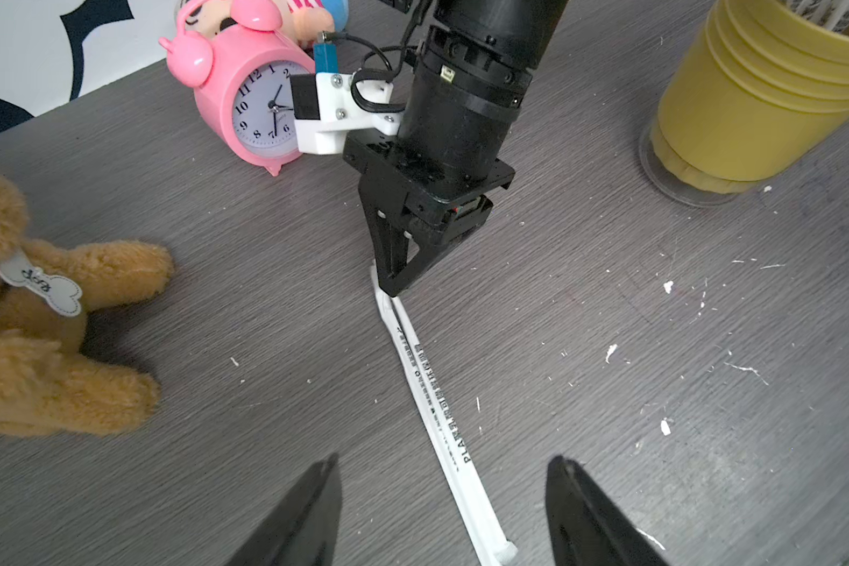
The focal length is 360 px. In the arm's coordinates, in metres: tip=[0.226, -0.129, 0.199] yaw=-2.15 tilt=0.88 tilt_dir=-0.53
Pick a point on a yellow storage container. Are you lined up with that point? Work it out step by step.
Yellow storage container: at (766, 85)
Where the gripper would land if lowered vertically: (454, 458)
Offset right in the image: about 0.199 m
Offset up in the image: about 0.196 m
Image right, in the arm's axes = (cos(yaw), sin(yaw)) = (cos(-2.15), sin(-2.15)) = (-0.547, -0.837)
Image up, in the arm's axes = (-sin(yaw), cos(yaw)) = (0.837, -0.547)
Move = offset right * image right + offset up * image up = 0.199 * (-0.547, -0.837) + 0.196 * (0.837, -0.547) = (0.055, -0.274) m
Target = tip + move = (0.226, -0.129) + (0.055, -0.274) = (0.281, -0.403) m
Length of the move = sqrt(0.055^2 + (-0.274)^2) = 0.279 m
Lined up (within 0.02 m)? 0.279 >= 0.02, so no
